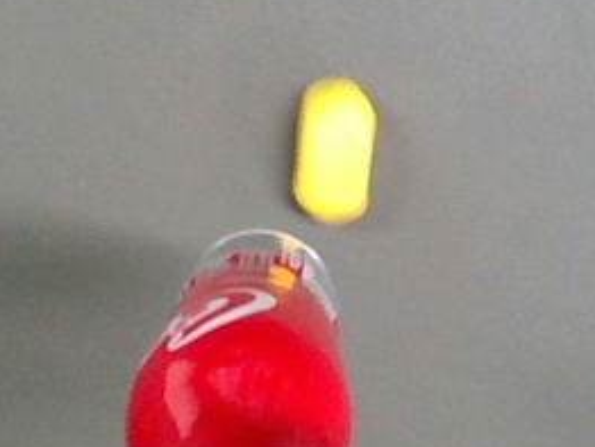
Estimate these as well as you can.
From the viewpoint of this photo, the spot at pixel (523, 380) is 596 mm away.
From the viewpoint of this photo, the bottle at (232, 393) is 167 mm away.
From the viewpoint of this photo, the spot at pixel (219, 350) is 176 mm away.
